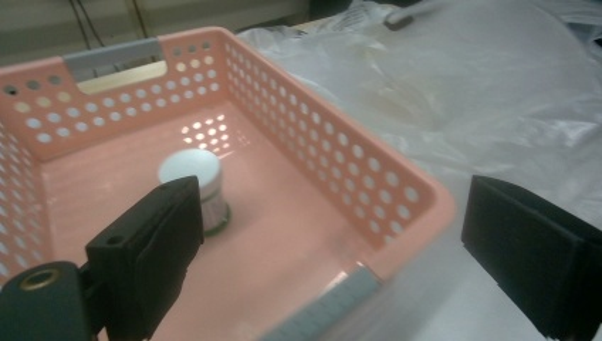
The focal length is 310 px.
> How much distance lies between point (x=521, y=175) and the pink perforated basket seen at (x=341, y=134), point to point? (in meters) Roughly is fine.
0.20 metres.
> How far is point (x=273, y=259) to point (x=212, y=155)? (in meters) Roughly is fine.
0.09 metres.
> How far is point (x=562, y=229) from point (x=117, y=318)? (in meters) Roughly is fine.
0.09 metres.
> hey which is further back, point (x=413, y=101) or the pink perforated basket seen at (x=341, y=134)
Point (x=413, y=101).
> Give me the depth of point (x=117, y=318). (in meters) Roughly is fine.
0.06 metres.
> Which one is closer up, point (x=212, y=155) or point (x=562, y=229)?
Point (x=562, y=229).
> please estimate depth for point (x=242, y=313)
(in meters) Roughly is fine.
0.20 metres.
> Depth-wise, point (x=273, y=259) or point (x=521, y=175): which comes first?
Point (x=273, y=259).
